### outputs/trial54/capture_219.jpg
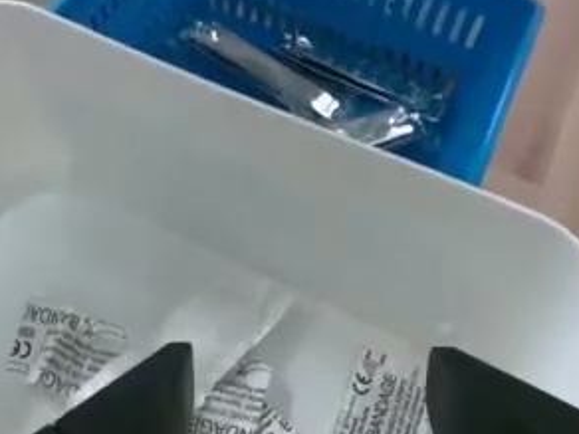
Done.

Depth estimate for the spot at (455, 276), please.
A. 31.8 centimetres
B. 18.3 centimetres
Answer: B. 18.3 centimetres
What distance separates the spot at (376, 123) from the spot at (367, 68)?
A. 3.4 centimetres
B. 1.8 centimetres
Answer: A. 3.4 centimetres
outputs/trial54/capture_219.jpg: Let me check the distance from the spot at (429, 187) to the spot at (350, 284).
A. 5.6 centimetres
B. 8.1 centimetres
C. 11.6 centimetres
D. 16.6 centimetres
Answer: A. 5.6 centimetres
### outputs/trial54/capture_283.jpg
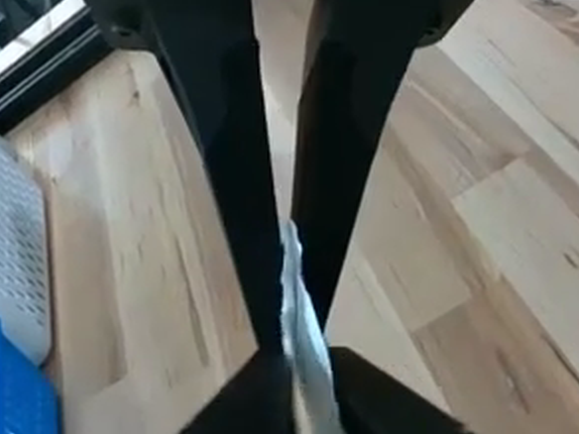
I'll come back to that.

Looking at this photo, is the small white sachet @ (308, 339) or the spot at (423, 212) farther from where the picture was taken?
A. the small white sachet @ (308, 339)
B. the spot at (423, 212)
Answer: B. the spot at (423, 212)
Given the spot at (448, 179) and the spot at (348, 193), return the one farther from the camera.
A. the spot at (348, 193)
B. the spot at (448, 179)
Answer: B. the spot at (448, 179)
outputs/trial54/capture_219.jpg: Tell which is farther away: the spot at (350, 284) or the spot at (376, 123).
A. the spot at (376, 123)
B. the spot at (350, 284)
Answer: A. the spot at (376, 123)
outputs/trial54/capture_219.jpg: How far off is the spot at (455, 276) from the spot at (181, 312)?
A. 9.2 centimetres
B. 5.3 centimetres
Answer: A. 9.2 centimetres
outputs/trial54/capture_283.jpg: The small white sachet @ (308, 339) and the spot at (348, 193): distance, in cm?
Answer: 2.5 centimetres.
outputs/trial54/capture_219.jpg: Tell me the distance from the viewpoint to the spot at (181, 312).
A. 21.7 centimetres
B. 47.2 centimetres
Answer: A. 21.7 centimetres
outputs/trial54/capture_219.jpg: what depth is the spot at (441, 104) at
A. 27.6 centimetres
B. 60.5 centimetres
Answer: A. 27.6 centimetres
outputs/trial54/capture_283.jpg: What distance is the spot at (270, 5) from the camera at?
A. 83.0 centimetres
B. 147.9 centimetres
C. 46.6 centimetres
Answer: C. 46.6 centimetres
